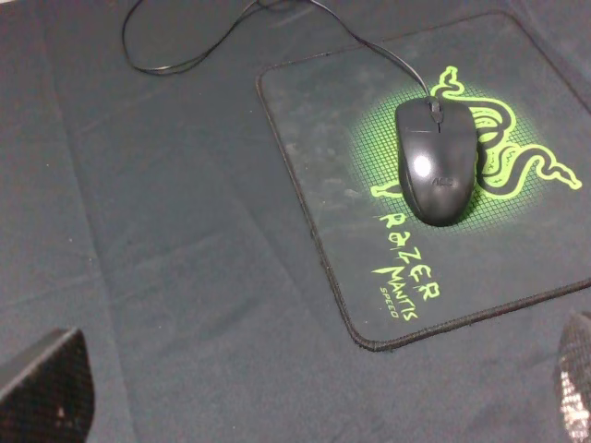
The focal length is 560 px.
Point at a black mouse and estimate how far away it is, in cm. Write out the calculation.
Position in the image: (438, 138)
Edge pixels: (398, 163), (476, 159)
Size in the image = √((476 - 398)² + (163 - 159)²) = 78 px
Physical size ≈ 5.3 cm
Depth = focal length · physical size / size in the image = 560 · 5.3 / 78 = 38.1 cm
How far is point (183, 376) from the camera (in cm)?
35.7
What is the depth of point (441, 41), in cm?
50.3
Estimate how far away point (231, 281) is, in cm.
39.1
